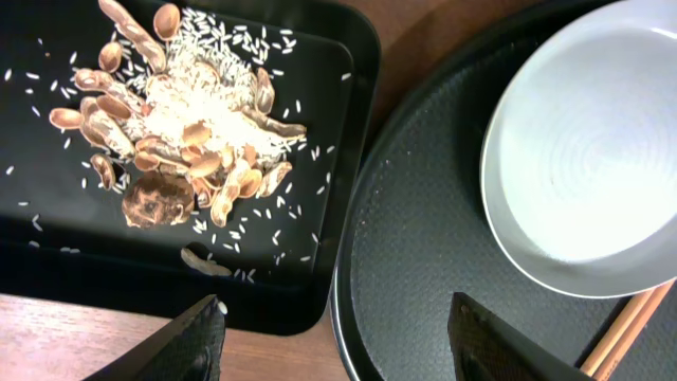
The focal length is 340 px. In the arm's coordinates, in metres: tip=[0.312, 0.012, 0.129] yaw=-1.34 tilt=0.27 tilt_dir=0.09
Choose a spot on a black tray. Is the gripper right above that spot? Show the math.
Black tray: at (128, 274)
Where the gripper would land: (330, 205)
Gap right in the picture ~ -0.133 m
Gap up in the picture ~ -0.047 m
Picture right, in the arm's axes = (cos(yaw), sin(yaw)) = (cos(-1.34), sin(-1.34)) = (0.229, -0.973)
Picture up, in the arm's axes = (-sin(yaw), cos(yaw)) = (0.973, 0.229)
Move = gap right * picture right + gap up * picture up = -0.133 * (0.229, -0.973) + (-0.047) * (0.973, 0.229) = (-0.076, 0.119) m
Goal = tip + move = (0.312, 0.012) + (-0.076, 0.119) = (0.236, 0.131) m
Length of the move = sqrt((-0.076)**2 + 0.119**2) = 0.141 m
Lined up (within 0.02 m)? 0.141 >= 0.02, so no
